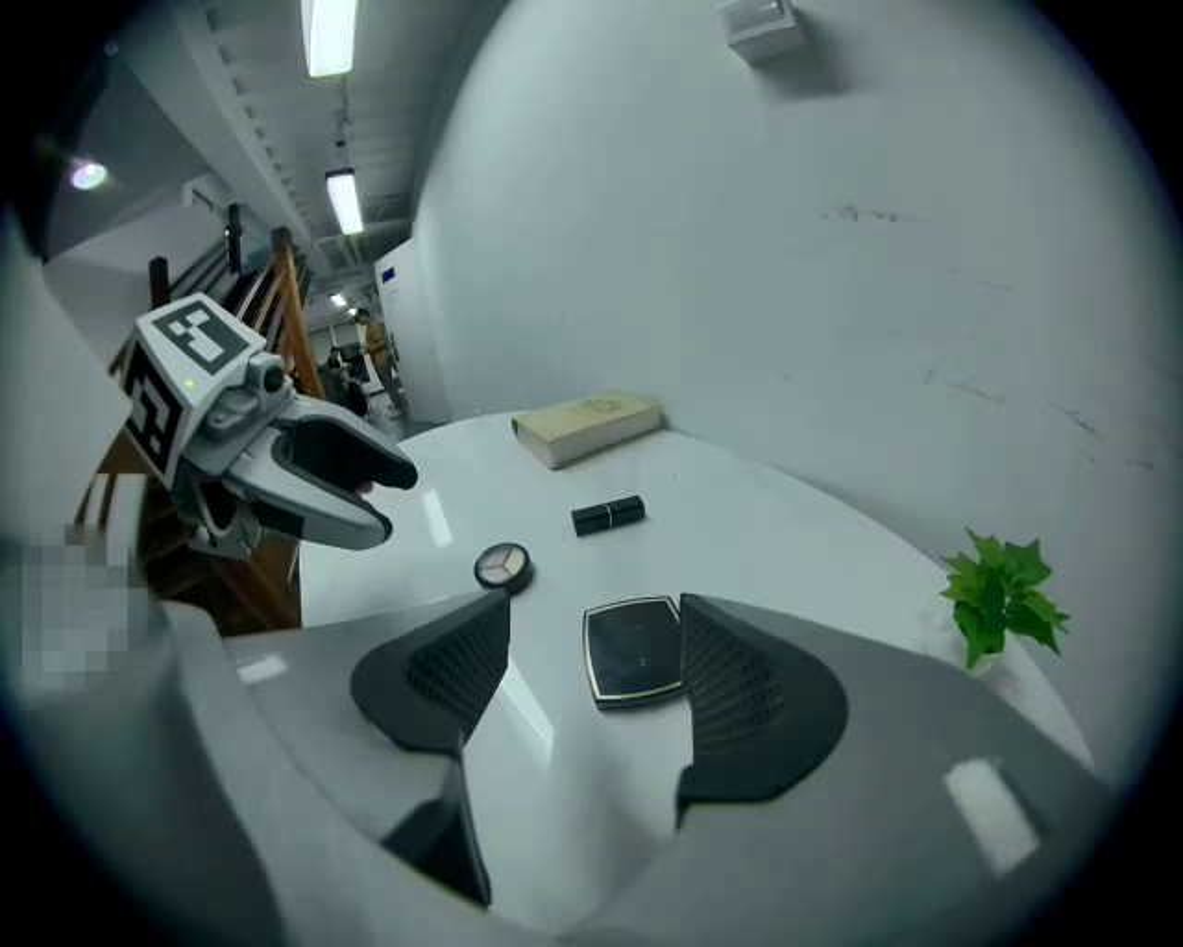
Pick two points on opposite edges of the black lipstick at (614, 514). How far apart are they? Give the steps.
True span ~ 7.3 cm
Opposite edges: (573, 525), (643, 507)
Apparent span = sqrt((643 - 573)**2 + (525 - 507)**2) = 72 px
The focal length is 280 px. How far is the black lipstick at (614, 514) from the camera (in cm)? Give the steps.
Distance = focal length * true span / apparent span = 280 * 7.3 / 72 = 28.4 cm
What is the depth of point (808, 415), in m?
0.29
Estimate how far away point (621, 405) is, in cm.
47.0
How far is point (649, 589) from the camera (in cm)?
21.4
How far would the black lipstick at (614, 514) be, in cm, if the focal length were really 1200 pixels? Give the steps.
Distance = focal length * true span / apparent span = 1200 * 7.3 / 72 = 121.7 cm
